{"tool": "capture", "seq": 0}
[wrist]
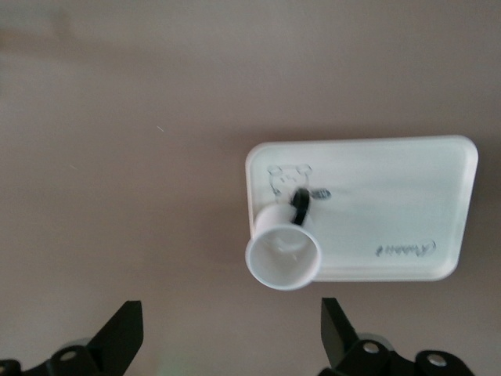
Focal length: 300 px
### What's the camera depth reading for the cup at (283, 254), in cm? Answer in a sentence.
The cup at (283, 254) sits 46.6 centimeters from the camera.

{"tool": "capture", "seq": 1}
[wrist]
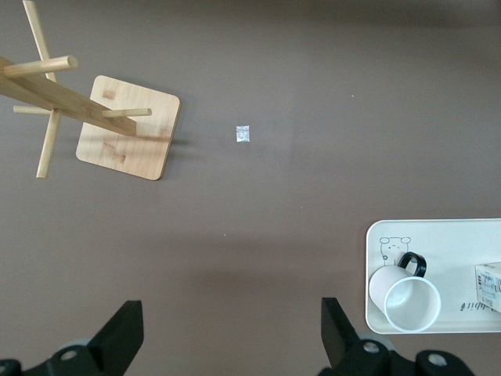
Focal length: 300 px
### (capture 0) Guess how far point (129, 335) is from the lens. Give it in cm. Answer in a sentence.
The depth of point (129, 335) is 13.5 centimeters.

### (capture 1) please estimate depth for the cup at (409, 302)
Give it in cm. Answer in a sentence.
The cup at (409, 302) lies at roughly 57.3 centimeters from the camera.

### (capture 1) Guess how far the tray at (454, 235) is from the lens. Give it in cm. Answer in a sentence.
The estimated depth of the tray at (454, 235) from the camera is 57.3 centimeters.

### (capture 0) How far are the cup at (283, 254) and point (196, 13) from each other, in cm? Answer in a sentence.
The straight-line distance between the cup at (283, 254) and point (196, 13) is 35.0 centimeters.

